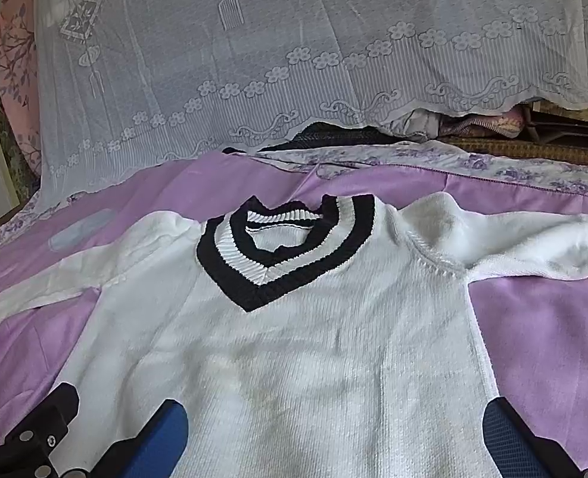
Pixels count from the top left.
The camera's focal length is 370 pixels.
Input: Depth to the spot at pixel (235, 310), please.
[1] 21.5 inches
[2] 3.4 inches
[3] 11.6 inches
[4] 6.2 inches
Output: [3]
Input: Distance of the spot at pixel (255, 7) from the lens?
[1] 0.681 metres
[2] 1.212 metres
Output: [1]
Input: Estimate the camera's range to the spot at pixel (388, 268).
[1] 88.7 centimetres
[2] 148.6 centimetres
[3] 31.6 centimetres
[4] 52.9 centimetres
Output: [3]
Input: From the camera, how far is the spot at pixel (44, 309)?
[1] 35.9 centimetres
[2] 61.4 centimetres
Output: [1]
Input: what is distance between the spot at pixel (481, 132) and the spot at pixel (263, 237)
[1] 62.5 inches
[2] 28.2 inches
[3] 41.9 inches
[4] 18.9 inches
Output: [4]
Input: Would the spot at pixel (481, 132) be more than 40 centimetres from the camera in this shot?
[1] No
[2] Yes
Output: [2]
